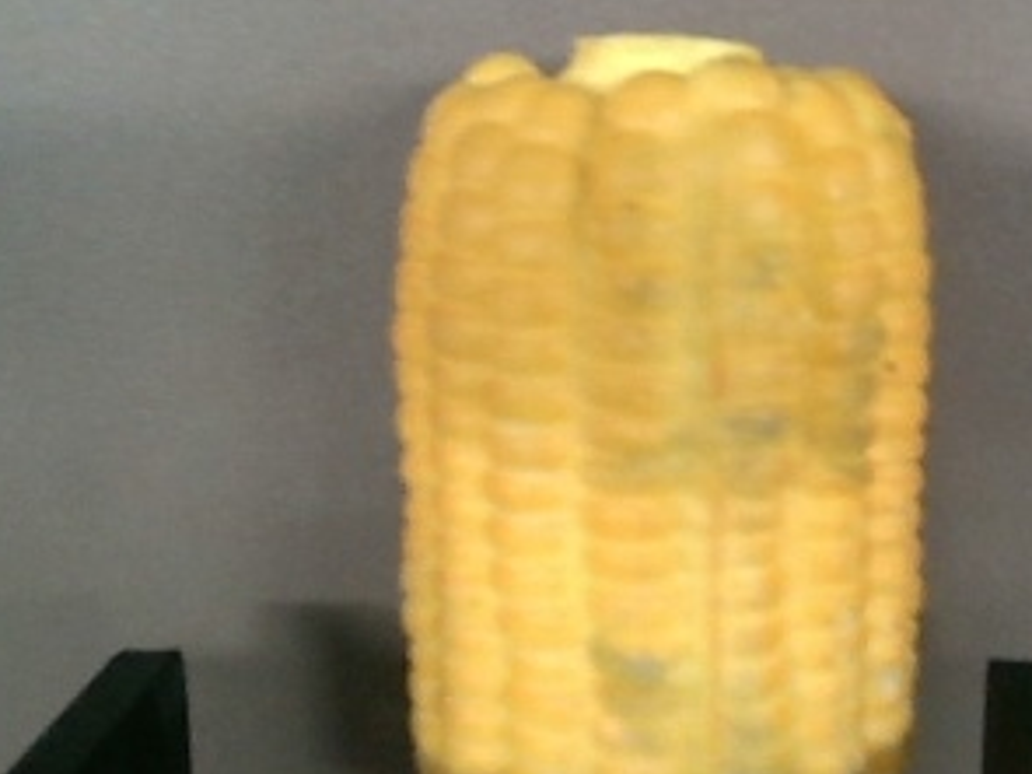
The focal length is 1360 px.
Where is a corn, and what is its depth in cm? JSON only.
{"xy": [659, 334], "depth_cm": 11.2}
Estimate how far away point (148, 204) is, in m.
0.157
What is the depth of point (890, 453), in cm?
12.1
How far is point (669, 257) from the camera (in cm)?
11.2
